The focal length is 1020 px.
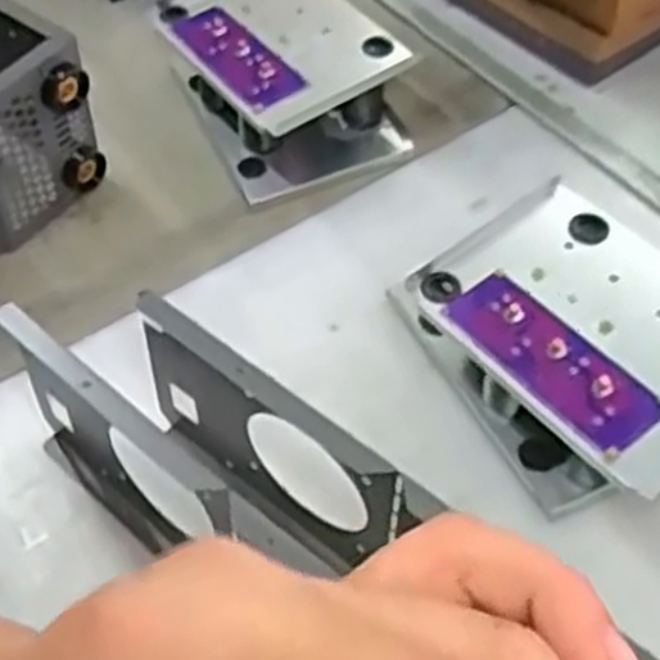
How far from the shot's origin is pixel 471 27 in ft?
3.162

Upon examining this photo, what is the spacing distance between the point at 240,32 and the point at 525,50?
26.6cm

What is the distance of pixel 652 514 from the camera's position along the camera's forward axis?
671 mm

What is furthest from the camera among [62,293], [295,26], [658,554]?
[295,26]

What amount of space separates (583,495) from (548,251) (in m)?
0.160

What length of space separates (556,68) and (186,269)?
0.377 meters

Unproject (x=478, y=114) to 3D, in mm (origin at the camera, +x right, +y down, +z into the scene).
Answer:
(126, -186, 888)

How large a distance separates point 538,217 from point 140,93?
0.383 metres

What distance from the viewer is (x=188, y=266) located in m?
0.801

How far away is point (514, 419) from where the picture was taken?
700 millimetres

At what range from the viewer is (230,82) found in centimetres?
82.4

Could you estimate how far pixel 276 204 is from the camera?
832 millimetres

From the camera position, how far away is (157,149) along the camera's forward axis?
34.23 inches

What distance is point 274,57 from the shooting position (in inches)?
32.79

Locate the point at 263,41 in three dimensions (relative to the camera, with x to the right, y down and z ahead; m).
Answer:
(-0.056, -0.246, 0.853)

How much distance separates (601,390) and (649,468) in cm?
5.1

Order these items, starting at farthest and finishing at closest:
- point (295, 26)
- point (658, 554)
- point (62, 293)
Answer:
point (295, 26) > point (62, 293) > point (658, 554)

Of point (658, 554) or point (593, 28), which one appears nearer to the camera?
point (658, 554)

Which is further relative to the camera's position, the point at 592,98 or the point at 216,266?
the point at 592,98

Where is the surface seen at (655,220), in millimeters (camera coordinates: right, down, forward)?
(243, -85, 807)

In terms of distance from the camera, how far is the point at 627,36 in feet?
2.840

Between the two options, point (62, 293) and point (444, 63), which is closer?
point (62, 293)

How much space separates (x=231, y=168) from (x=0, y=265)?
20.9 centimetres
